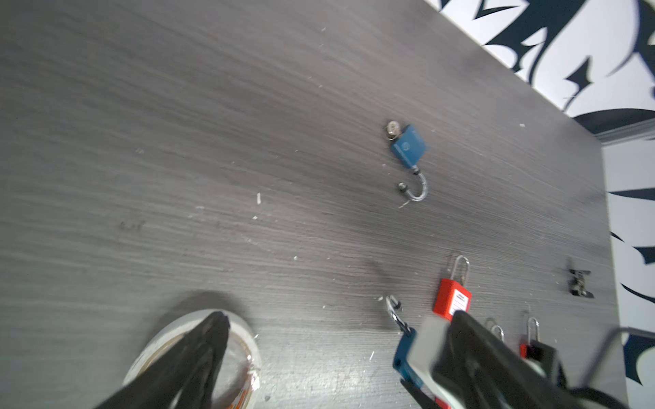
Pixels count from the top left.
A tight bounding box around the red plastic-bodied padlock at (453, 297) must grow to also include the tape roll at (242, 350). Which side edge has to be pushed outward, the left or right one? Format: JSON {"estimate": "left"}
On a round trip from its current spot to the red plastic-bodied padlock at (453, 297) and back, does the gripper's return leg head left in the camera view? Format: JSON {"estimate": "yes"}
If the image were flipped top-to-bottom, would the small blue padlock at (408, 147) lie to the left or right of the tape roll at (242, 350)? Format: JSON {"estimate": "right"}
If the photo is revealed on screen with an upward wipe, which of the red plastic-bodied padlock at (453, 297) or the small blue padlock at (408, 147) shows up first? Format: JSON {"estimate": "the red plastic-bodied padlock"}
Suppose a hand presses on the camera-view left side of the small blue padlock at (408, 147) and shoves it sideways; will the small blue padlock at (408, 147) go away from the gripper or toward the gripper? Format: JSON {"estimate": "away from the gripper"}
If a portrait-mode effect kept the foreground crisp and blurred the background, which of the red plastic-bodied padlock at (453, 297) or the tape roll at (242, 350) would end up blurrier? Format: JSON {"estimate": "the red plastic-bodied padlock"}
